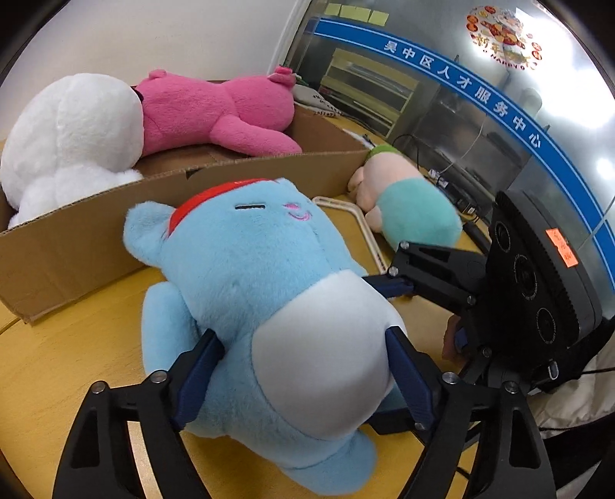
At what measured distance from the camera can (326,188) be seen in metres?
0.301

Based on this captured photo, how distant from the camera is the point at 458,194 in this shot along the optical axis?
59.3 cm

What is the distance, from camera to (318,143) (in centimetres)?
37.1

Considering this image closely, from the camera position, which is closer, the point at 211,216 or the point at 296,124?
the point at 211,216

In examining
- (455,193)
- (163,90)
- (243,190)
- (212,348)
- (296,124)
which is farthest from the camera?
(455,193)

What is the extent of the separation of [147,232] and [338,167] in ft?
0.749

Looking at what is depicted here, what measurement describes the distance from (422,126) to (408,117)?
0.066 meters

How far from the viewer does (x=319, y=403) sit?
0.285 ft

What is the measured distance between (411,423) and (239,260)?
5.32 inches

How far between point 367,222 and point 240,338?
254mm

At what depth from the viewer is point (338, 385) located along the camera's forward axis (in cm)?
9.0

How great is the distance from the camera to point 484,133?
1.814 feet

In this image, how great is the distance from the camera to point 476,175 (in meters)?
0.653

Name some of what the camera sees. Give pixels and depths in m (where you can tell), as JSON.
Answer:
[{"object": "pink plush", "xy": [215, 108], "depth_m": 0.250}, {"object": "white plush", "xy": [69, 134]}, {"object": "blue plush toy", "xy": [250, 269], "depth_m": 0.101}, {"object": "cardboard box", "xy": [77, 238]}, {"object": "cream phone case", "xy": [367, 237], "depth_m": 0.304}]

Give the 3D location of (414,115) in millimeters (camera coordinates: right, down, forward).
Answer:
(421, -571, 700)

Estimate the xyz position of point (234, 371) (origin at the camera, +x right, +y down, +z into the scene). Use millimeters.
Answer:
(-30, 46, 91)

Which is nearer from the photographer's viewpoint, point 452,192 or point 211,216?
point 211,216

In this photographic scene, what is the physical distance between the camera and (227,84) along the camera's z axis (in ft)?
0.879
